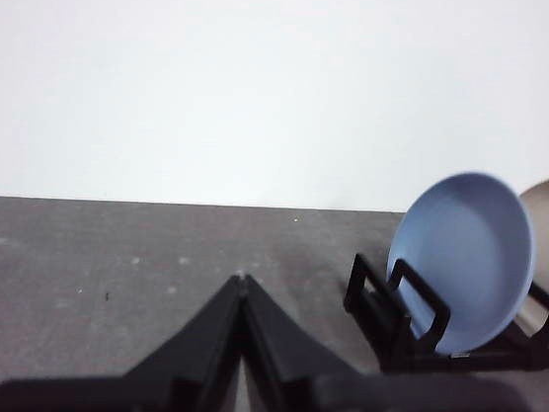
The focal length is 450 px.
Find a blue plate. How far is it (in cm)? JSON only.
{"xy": [464, 235], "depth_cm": 52.1}
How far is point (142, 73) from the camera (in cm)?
70.5
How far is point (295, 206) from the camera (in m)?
0.84
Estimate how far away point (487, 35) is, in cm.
75.2
